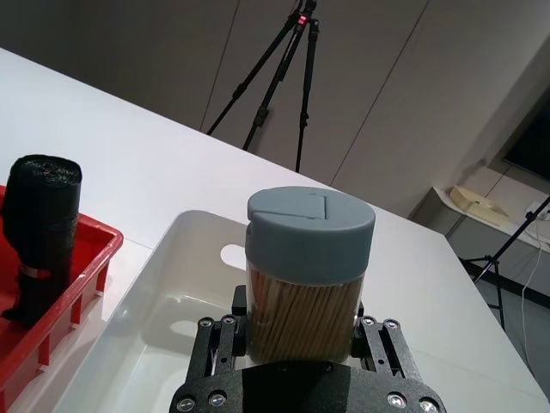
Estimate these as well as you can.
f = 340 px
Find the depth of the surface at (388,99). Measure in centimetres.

255 cm from the camera.

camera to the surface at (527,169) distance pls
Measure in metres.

About 2.51 m from the camera.

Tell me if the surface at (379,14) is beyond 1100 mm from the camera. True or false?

true

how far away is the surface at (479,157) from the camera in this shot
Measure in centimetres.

Roughly 262 cm.

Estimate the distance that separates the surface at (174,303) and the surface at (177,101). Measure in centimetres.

It's about 234 cm.

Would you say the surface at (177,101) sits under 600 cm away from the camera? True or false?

true

